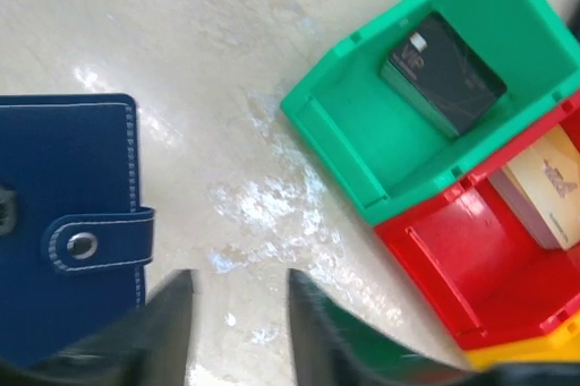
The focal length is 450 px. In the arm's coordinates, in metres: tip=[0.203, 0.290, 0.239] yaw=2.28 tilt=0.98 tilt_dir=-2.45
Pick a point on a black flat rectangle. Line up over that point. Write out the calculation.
Black flat rectangle: at (443, 58)
Spot straight below the gripper: (238, 275)
Offset right in the image ≈ 0.161 m
Offset up in the image ≈ 0.169 m
Image right, in the arm's axes = (cos(yaw), sin(yaw)) = (cos(2.28), sin(2.28)) = (-0.651, 0.759)
Image up, in the arm's axes = (-sin(yaw), cos(yaw)) = (-0.759, -0.651)
Move = offset right × image right + offset up × image up = 0.161 × (-0.651, 0.759) + 0.169 × (-0.759, -0.651) = (-0.233, 0.012) m
New position = tip + move = (0.203, 0.290) + (-0.233, 0.012) = (-0.030, 0.302) m
Length of the move = √((-0.233)² + 0.012²) = 0.233 m
Lined up before moving (within 0.02 m)? 0.233 ≥ 0.02, so no
